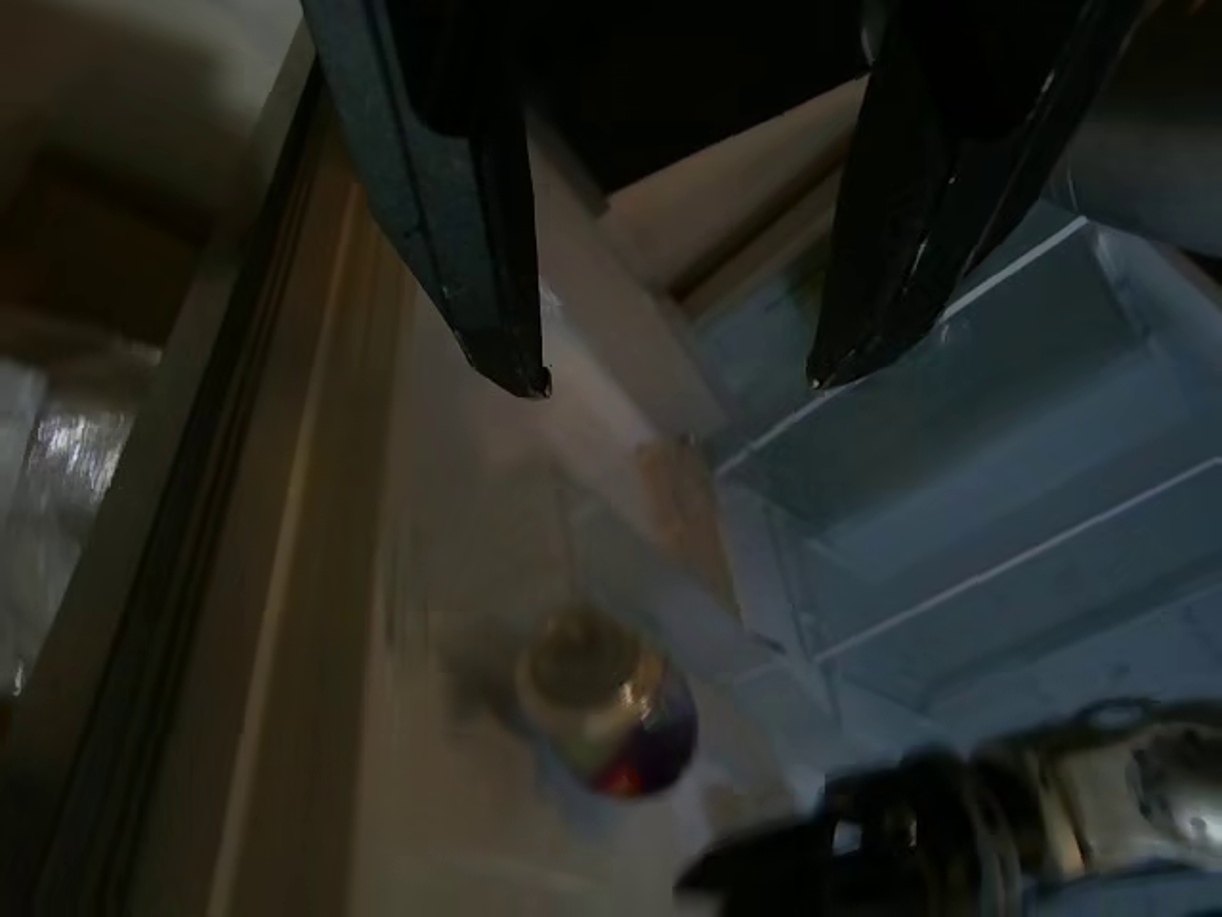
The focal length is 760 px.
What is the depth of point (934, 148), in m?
0.071
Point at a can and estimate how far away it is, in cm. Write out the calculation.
Location: (606, 715)
Endpoints: (557, 753), (660, 650)
Size in the image = sqrt((660 - 557)**2 + (753 - 650)**2) = 146 px
Physical size ~ 5.6 cm
Distance from the camera = focal length * physical size / size in the image = 760 * 5.6 / 146 = 29.2 cm
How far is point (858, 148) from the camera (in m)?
0.087
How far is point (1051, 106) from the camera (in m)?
0.064
